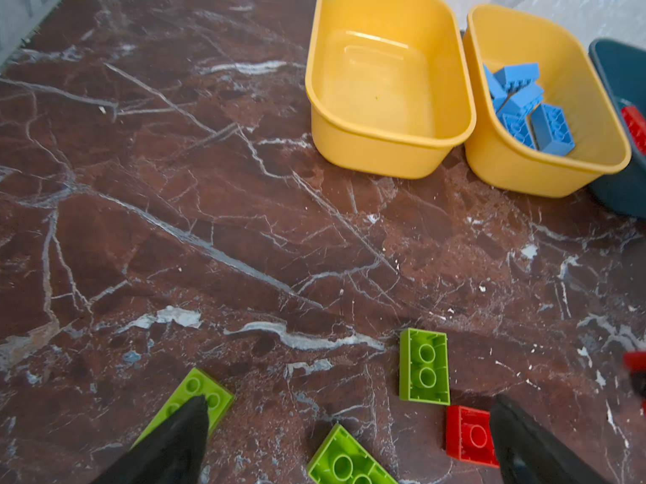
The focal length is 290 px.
If objects in the photo were listed from top to bottom, which of the red lego at (469, 442) or the green brick at (423, 347) would come later? Answer in JSON.
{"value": "the red lego"}
If you slide a sheet of paper up over the printed photo from its bottom edge, which of the green brick at (423, 347) or the green lego at (347, 473) gets hidden first? Answer in JSON.
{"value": "the green lego"}
Cutting a strip off one side of this photo to lose the green lego at (347, 473) but keep the red lego at (469, 442), which side should I cut, right or left? Answer in JSON.
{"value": "left"}
Which way, right or left, would I slide the gripper in a photo edit to move it toward the green brick at (423, 347)? Answer in JSON.
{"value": "right"}
Were this image turned on its side clockwise, would the red lego at (469, 442) be shown above or below the green lego at (347, 473)? Answer in JSON.
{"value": "below"}
Suppose a hand presses on the camera-view left side of the green brick at (423, 347) and shoves it sideways; will the green brick at (423, 347) go toward the gripper or away from the gripper? Answer in JSON.
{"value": "away from the gripper"}
